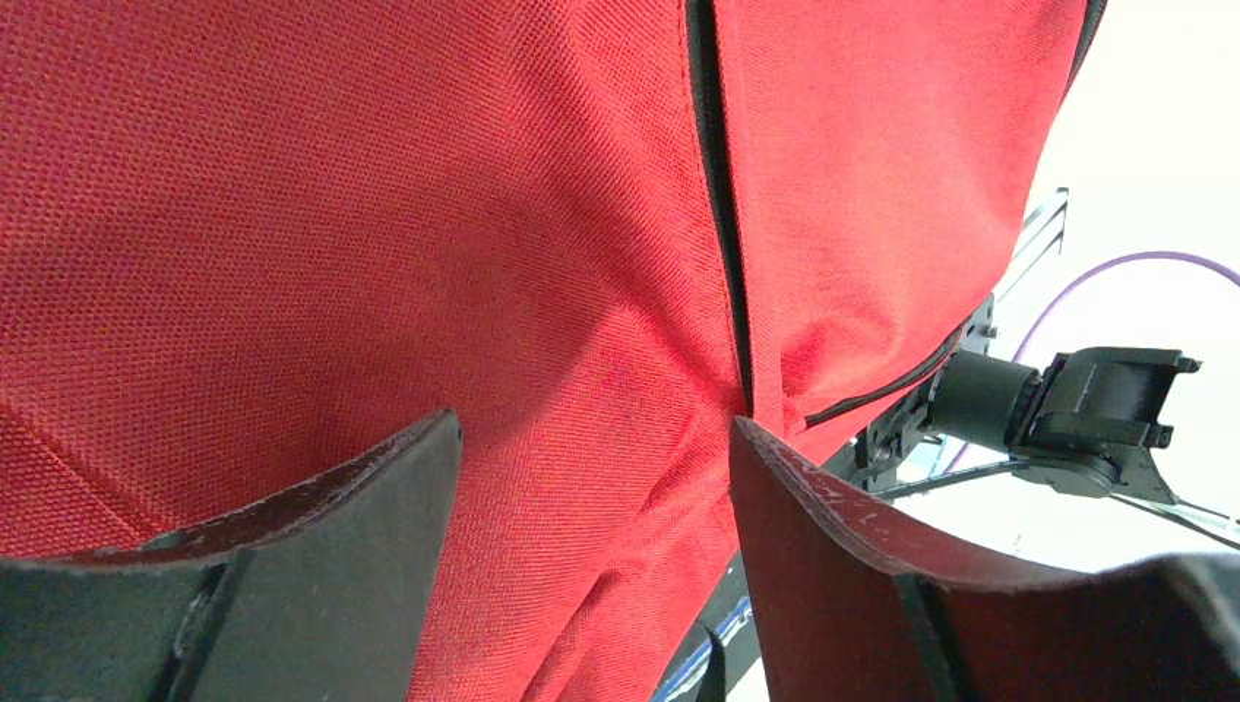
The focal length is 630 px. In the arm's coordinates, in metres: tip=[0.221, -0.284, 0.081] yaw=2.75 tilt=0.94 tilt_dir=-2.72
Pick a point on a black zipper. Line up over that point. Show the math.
Black zipper: pixel (704, 37)
Spot straight below the gripper: (539, 406)
Gap right in the image ≈ 0.034 m
Gap up in the image ≈ 0.090 m
Image right, in the arm's axes = (cos(yaw), sin(yaw)) = (cos(2.75), sin(2.75)) = (-0.924, 0.382)
Image up, in the arm's axes = (-sin(yaw), cos(yaw)) = (-0.382, -0.924)
Move = gap right × image right + gap up × image up = 0.034 × (-0.924, 0.382) + 0.090 × (-0.382, -0.924) = (-0.066, -0.070) m
Target = tip + move = (0.221, -0.284) + (-0.066, -0.070) = (0.155, -0.354) m
Distance to move = √((-0.066)² + (-0.070)²) = 0.096 m
Lined up already (within 0.02 m)? 0.096 ≥ 0.02, so no
